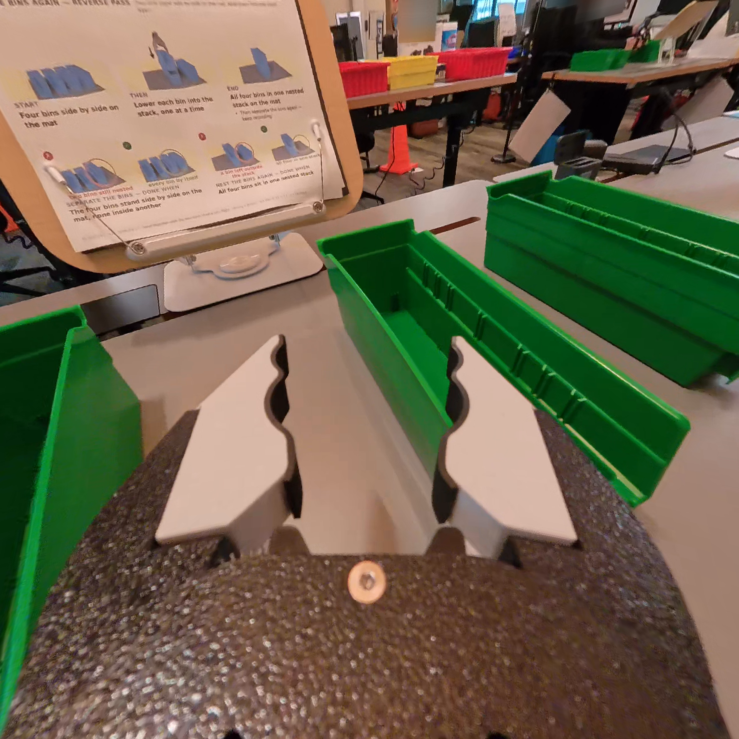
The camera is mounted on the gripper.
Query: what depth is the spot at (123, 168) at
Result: roughly 299 millimetres
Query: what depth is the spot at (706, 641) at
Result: roughly 166 millimetres
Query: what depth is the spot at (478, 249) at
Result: roughly 480 millimetres
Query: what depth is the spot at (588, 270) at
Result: roughly 307 millimetres
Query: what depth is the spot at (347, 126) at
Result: roughly 370 millimetres
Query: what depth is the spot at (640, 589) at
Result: roughly 53 millimetres
